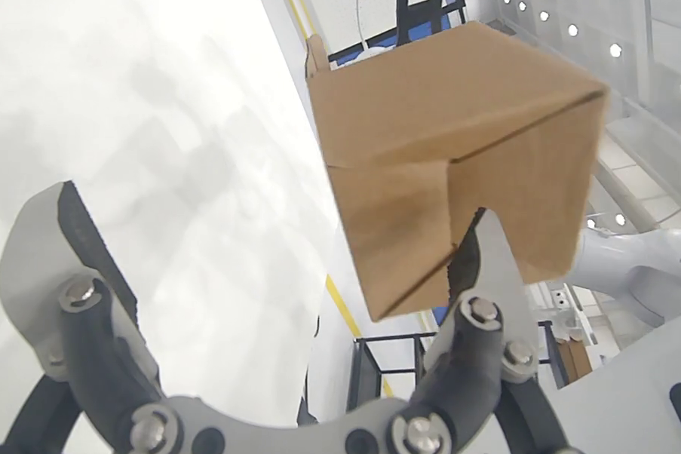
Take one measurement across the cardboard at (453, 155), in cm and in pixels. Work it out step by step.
True span ≈ 7.9 cm
Edge pixels: (331, 181), (602, 124)
Span in pixels = √((602 - 331)² + (181 - 124)²) = 277 px
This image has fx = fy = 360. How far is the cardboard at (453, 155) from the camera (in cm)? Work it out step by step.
Depth = focal length × true span / span in pixels = 360 × 7.9 / 277 = 10.3 cm
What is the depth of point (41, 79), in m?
0.238
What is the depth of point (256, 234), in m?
0.459
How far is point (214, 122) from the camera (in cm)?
42.1
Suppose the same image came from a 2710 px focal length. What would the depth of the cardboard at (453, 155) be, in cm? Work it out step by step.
Depth = focal length × true span / span in pixels = 2710 × 7.9 / 277 = 77.3 cm
